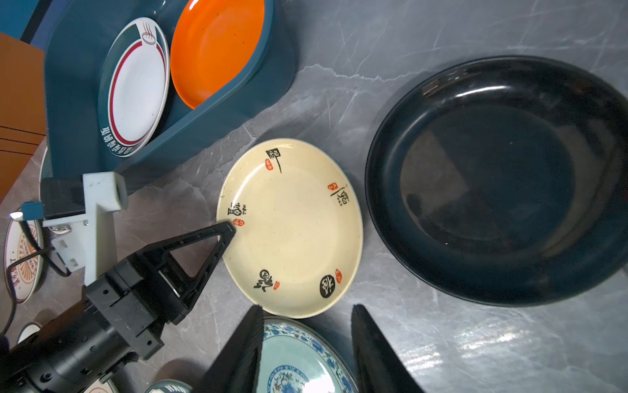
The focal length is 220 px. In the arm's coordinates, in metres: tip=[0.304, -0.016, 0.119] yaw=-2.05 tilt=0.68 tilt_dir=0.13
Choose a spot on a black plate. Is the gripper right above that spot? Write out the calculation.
Black plate: pixel (496, 182)
Where the gripper would land: (351, 267)
Offset right in the image ≈ 0.097 m
Offset up in the image ≈ 0.059 m
Image right, in the arm's axes = (cos(yaw), sin(yaw)) = (cos(-2.05), sin(-2.05)) = (-0.461, -0.887)
Image up, in the arm's axes = (-sin(yaw), cos(yaw)) = (0.887, -0.461)
Move = offset right · image right + offset up · image up = 0.097 · (-0.461, -0.887) + 0.059 · (0.887, -0.461) = (0.008, -0.113) m
Goal = tip + move = (0.304, -0.016) + (0.008, -0.113) = (0.312, -0.129) m
Length of the move = √(0.008² + (-0.113)²) = 0.113 m
Lined up (within 0.02 m)? 0.113 ≥ 0.02, so no
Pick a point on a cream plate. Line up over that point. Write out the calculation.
Cream plate: pixel (288, 201)
Where the gripper would land: (351, 267)
Offset right in the image ≈ -0.064 m
Offset up in the image ≈ 0.050 m
Image right, in the arm's axes = (cos(yaw), sin(yaw)) = (cos(-2.05), sin(-2.05)) = (-0.461, -0.887)
Image up, in the arm's axes = (-sin(yaw), cos(yaw)) = (0.887, -0.461)
Move = offset right · image right + offset up · image up = -0.064 · (-0.461, -0.887) + 0.050 · (0.887, -0.461) = (0.074, 0.034) m
Goal = tip + move = (0.304, -0.016) + (0.074, 0.034) = (0.378, 0.018) m
Length of the move = √(0.074² + 0.034²) = 0.081 m
Already lined up (within 0.02 m)? 0.081 ≥ 0.02, so no
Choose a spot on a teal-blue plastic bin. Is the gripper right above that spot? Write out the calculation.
Teal-blue plastic bin: pixel (90, 23)
Where the gripper would land: (351, 267)
Offset right in the image ≈ -0.343 m
Offset up in the image ≈ 0.279 m
Image right, in the arm's axes = (cos(yaw), sin(yaw)) = (cos(-2.05), sin(-2.05)) = (-0.461, -0.887)
Image up, in the arm's axes = (-sin(yaw), cos(yaw)) = (0.887, -0.461)
Move = offset right · image right + offset up · image up = -0.343 · (-0.461, -0.887) + 0.279 · (0.887, -0.461) = (0.406, 0.176) m
Goal = tip + move = (0.304, -0.016) + (0.406, 0.176) = (0.710, 0.160) m
Length of the move = √(0.406² + 0.176²) = 0.443 m
Lined up (within 0.02 m)? 0.443 ≥ 0.02, so no
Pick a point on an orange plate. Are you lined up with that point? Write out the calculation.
Orange plate: pixel (219, 26)
Where the gripper would land: (351, 267)
Offset right in the image ≈ -0.154 m
Offset up in the image ≈ 0.244 m
Image right, in the arm's axes = (cos(yaw), sin(yaw)) = (cos(-2.05), sin(-2.05)) = (-0.461, -0.887)
Image up, in the arm's axes = (-sin(yaw), cos(yaw)) = (0.887, -0.461)
Move = offset right · image right + offset up · image up = -0.154 · (-0.461, -0.887) + 0.244 · (0.887, -0.461) = (0.287, 0.024) m
Goal = tip + move = (0.304, -0.016) + (0.287, 0.024) = (0.591, 0.008) m
Length of the move = √(0.287² + 0.024²) = 0.288 m
Lined up (within 0.02 m)? 0.288 ≥ 0.02, so no
